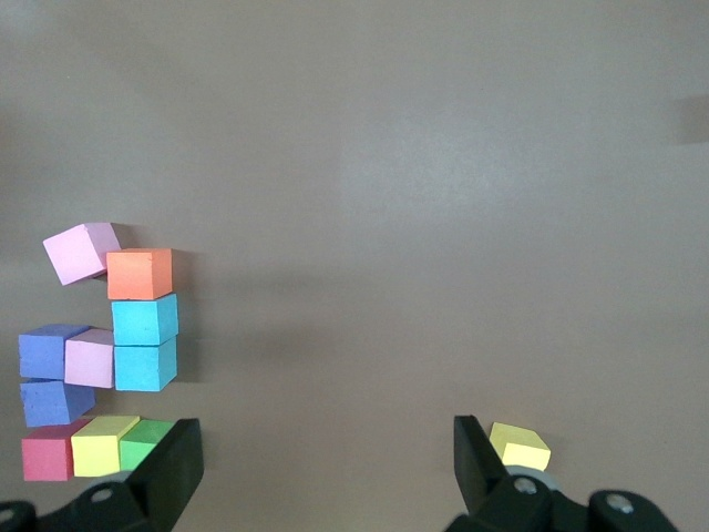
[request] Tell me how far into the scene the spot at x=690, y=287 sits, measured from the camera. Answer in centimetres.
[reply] 60 cm.
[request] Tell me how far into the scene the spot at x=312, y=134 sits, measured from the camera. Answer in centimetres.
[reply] 58 cm.
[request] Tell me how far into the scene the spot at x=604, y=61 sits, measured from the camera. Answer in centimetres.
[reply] 57 cm.
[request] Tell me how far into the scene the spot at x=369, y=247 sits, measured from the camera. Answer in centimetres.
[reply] 60 cm.
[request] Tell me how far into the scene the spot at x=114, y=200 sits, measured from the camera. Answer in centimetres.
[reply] 60 cm.
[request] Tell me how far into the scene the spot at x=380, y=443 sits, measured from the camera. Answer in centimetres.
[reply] 64 cm.
